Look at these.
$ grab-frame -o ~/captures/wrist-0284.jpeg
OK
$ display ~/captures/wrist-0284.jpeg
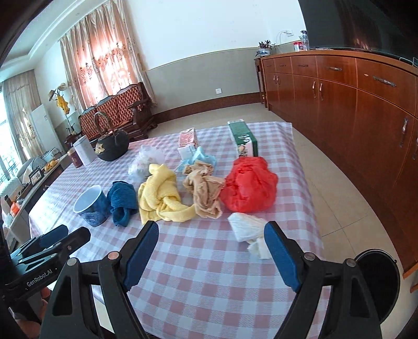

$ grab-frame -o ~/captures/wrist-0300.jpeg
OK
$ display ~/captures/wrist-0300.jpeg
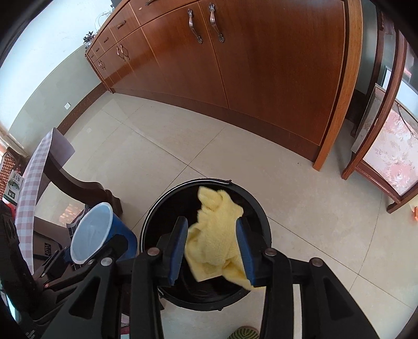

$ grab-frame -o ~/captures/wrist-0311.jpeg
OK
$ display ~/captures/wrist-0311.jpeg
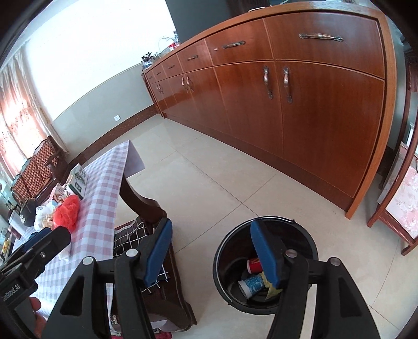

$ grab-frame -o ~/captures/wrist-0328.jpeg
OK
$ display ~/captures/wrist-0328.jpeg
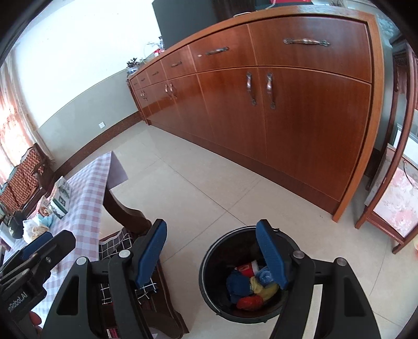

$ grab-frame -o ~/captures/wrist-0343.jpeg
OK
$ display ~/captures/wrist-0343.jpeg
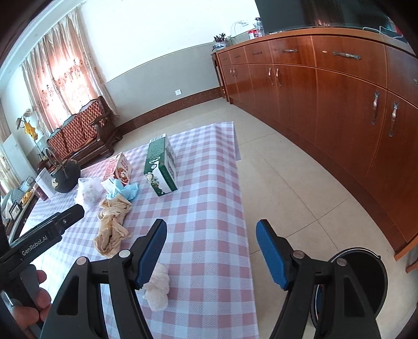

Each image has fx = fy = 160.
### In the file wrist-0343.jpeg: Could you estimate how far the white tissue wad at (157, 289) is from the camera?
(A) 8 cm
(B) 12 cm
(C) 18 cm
(B) 12 cm

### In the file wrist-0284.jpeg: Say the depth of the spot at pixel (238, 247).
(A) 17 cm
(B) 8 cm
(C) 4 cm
(A) 17 cm

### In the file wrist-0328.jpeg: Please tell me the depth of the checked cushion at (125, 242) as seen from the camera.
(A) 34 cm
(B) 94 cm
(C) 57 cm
(C) 57 cm

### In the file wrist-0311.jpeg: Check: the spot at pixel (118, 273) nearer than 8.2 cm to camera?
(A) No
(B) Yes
(B) Yes

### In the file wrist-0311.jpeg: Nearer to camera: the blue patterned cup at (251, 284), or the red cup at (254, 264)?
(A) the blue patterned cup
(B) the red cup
(A) the blue patterned cup

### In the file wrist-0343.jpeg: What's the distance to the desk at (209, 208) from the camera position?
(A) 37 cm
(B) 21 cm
(B) 21 cm

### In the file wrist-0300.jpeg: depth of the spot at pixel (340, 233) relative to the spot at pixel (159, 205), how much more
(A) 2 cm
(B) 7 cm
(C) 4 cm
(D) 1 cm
(B) 7 cm

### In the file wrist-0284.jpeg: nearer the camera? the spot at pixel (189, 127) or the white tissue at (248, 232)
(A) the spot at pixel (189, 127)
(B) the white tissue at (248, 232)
(B) the white tissue at (248, 232)

